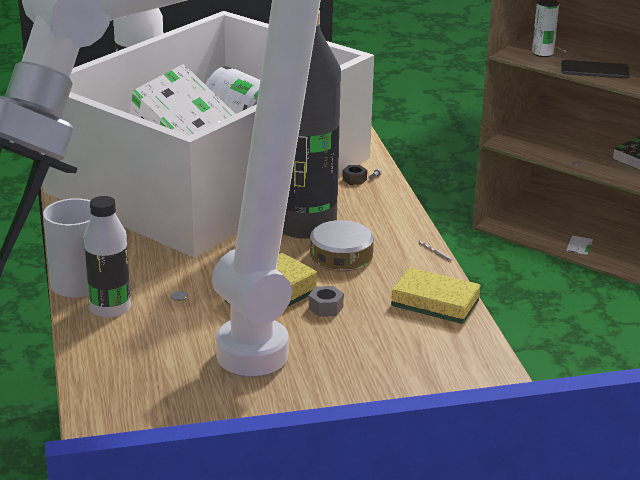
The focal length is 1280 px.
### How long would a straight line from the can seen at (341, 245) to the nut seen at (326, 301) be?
0.12m.

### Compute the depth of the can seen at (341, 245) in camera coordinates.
1.67m.

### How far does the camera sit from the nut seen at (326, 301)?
1.58m.

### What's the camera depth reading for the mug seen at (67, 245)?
1.58m.

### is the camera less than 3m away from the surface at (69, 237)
Yes.

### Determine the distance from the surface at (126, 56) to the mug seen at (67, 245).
0.42m.

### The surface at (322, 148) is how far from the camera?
1.70m.

